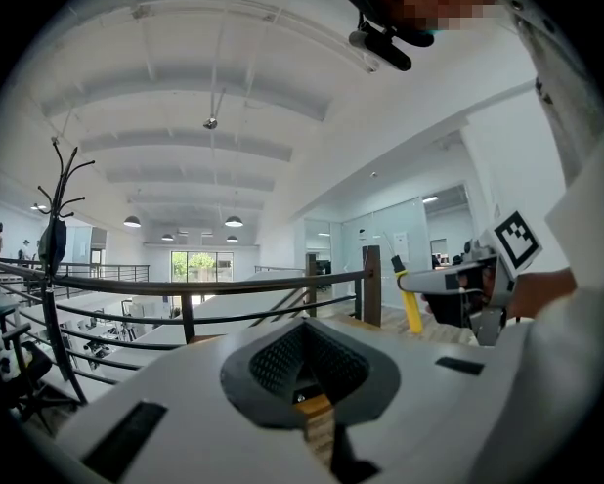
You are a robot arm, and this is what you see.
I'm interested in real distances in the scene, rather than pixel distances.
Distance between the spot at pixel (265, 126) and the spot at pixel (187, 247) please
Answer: roughly 6.20 meters
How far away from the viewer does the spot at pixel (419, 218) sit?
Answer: Close to 2.71 meters.
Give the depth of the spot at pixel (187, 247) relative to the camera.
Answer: I'd estimate 5.89 meters.
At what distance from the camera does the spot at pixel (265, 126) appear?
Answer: I'd say 2.70 meters.
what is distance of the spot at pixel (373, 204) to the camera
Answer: That's 3.65 meters.
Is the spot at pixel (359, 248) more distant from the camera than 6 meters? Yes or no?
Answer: No.
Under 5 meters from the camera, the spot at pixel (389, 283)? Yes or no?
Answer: Yes.
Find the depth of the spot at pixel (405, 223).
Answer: 3.02 meters.
